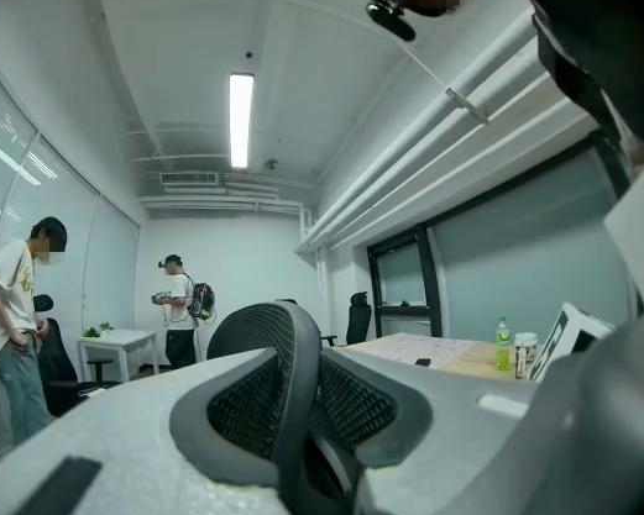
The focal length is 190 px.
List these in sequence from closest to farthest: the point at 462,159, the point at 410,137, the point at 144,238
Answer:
the point at 410,137 → the point at 462,159 → the point at 144,238

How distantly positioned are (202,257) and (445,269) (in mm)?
3406

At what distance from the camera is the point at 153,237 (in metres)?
2.45

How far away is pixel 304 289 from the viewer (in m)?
3.38

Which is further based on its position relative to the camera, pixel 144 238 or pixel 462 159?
pixel 144 238

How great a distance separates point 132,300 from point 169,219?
5.050ft

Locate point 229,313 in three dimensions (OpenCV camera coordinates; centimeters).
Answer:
(-150.6, 92.6, 276.7)

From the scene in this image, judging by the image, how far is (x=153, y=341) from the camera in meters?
1.74

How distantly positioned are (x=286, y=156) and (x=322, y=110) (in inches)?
38.48

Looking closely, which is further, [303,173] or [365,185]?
[303,173]

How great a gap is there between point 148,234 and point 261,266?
6.929ft

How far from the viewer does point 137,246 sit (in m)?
2.17

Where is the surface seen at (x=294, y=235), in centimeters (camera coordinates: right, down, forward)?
(-51.9, -43.2, 354.7)

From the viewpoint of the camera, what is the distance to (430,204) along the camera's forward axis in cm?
154.4

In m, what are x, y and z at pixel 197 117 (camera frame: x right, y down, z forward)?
(-1.552, -1.825, 1.747)

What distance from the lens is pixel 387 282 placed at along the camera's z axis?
8.251ft

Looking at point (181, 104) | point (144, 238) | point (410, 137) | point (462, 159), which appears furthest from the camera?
point (144, 238)

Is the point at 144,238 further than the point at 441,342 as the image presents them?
Yes

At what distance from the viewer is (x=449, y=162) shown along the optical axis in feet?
4.09

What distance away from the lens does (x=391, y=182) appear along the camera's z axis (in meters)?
1.50

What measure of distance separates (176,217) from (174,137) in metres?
1.40

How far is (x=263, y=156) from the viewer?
2.68 m

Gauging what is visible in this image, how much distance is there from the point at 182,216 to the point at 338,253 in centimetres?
284.3
